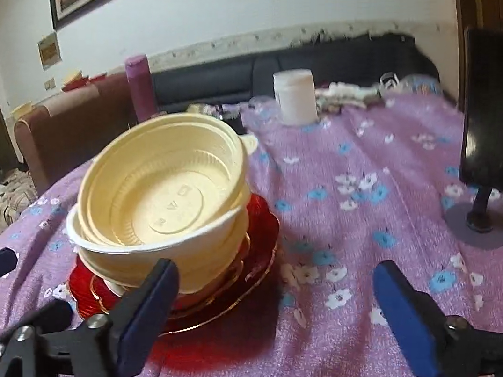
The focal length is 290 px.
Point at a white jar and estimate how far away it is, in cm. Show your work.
Location: (295, 96)
Edge pixels: (276, 101), (315, 94)
Span in the image = √((315 - 276)² + (101 - 94)²) = 40 px
Real span ≈ 8.1 cm
Depth = focal length × real span / span in the image = 290 × 8.1 / 40 = 58.7 cm
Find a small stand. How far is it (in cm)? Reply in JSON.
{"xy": [496, 123], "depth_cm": 20.7}
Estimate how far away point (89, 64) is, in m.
1.837
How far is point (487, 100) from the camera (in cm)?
20.8
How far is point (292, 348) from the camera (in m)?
0.170
